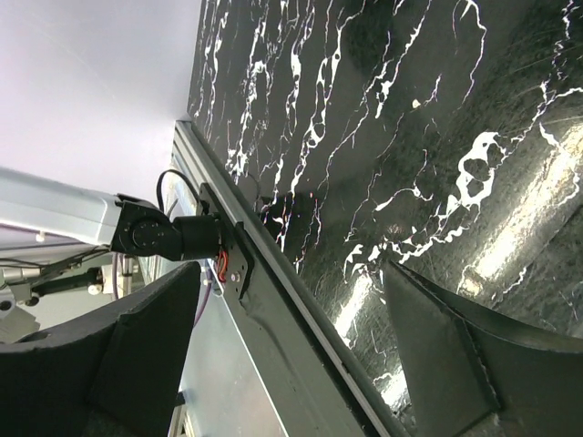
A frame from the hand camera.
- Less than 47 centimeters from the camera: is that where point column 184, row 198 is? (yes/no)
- No.
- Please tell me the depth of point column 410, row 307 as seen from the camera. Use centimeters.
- 11.6 centimeters.
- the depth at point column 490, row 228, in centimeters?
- 19.6 centimeters.
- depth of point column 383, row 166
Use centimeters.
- 26.0 centimeters.
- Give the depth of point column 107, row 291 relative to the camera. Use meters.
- 1.367 meters.
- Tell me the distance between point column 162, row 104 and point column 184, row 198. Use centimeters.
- 18.2 centimeters.
